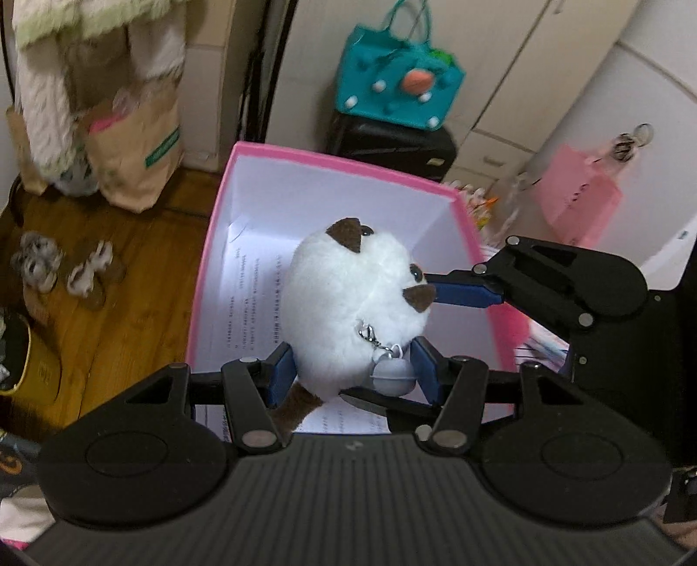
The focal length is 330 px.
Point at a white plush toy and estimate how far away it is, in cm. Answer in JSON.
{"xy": [348, 304], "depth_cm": 14.4}
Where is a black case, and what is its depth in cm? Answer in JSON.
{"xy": [392, 143], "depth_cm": 78.7}
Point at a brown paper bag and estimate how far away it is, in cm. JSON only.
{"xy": [135, 148], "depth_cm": 67.3}
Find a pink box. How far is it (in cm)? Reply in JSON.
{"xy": [340, 165], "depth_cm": 24.7}
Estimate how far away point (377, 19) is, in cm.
66.2
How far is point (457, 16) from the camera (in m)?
0.655
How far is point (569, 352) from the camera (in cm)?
12.5
